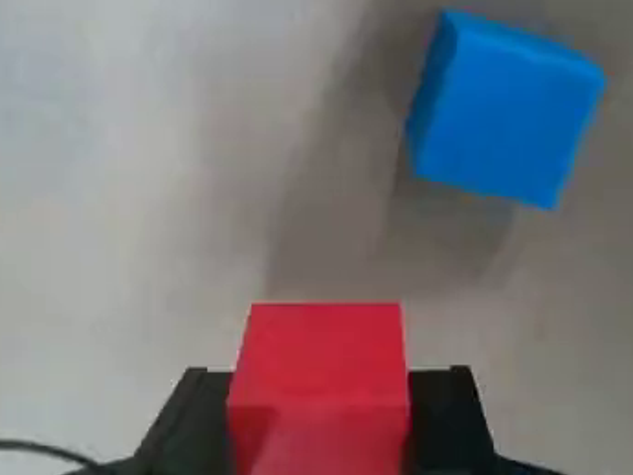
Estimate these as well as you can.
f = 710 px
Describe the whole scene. A red block sits between the dark jaws of a gripper at the bottom of the view. A blue block rests on a plain, light greyish surface toward the upper right, with soft shadows around it. Part of a thin dark cable is visible at the lower left.
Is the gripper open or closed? It is closed around a red block.
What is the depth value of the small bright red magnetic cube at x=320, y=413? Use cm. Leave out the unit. 12.7
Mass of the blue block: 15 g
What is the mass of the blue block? 15 g
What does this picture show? A robot gripper holds a red block above a pale surface, with a blue block nearby.
